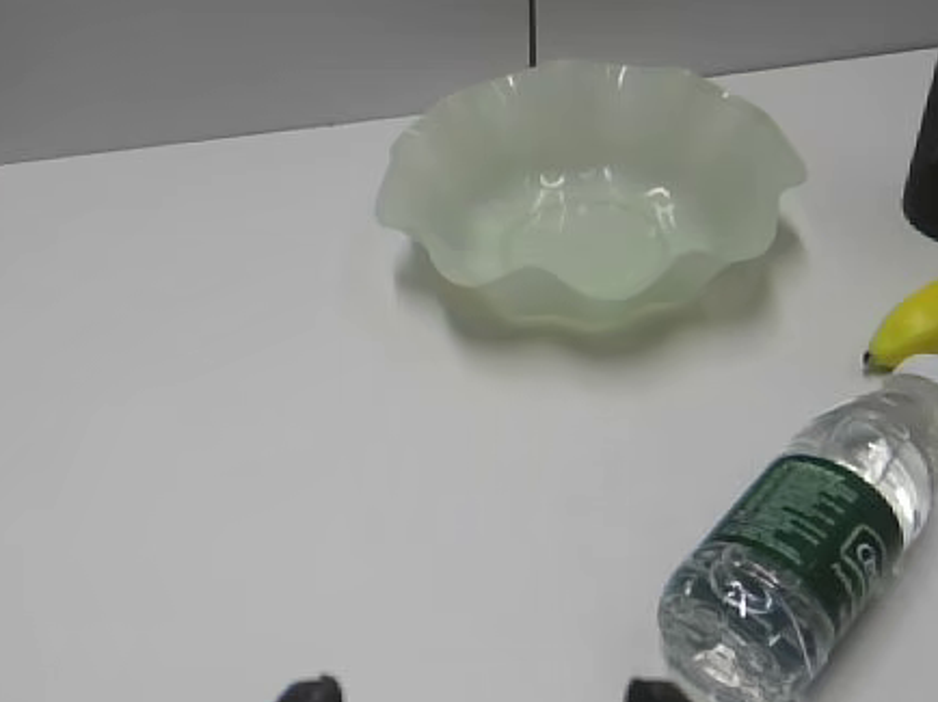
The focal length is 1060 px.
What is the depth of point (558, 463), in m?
0.48
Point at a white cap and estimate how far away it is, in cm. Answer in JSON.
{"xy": [932, 368], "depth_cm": 44.7}
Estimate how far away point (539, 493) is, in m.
0.47
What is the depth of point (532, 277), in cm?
49.2
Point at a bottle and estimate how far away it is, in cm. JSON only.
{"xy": [759, 608], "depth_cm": 36.0}
